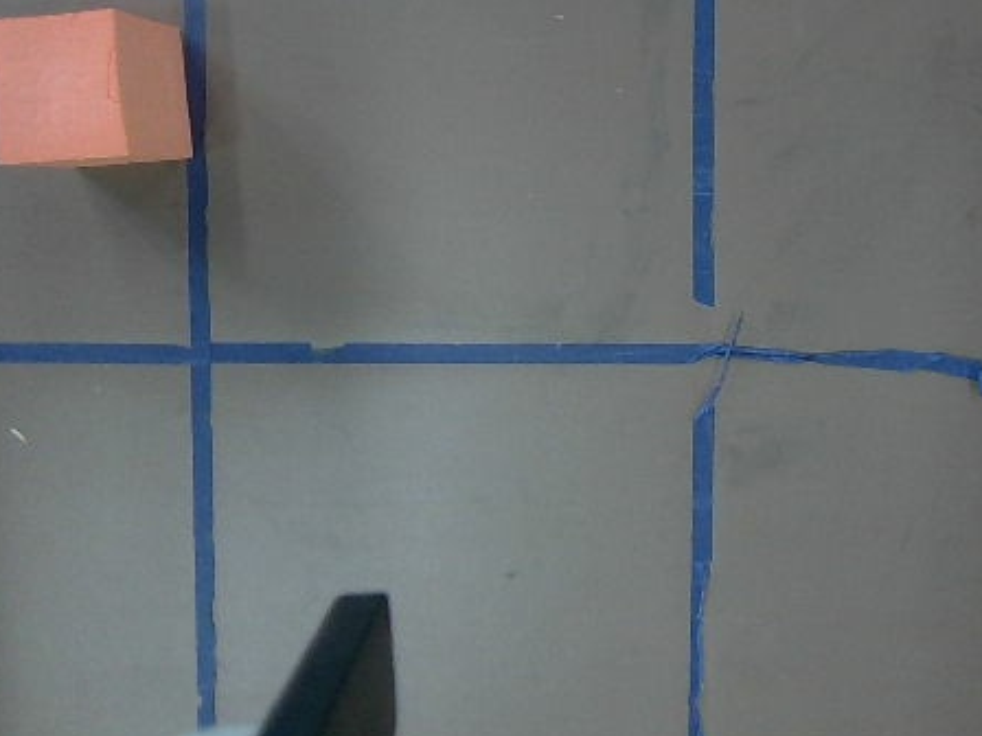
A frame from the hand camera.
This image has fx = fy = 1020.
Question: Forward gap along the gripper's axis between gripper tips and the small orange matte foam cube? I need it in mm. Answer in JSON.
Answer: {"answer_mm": 278}

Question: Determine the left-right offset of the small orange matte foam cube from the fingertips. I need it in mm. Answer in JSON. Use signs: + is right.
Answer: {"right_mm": -240}

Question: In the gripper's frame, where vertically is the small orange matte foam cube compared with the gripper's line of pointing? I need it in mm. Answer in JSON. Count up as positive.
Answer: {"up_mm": 98}

